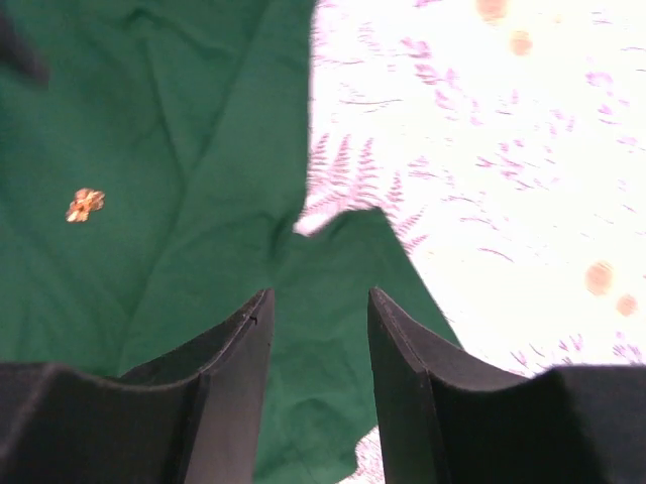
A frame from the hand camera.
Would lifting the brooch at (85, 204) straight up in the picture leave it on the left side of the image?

yes

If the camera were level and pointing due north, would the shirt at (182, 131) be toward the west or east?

west

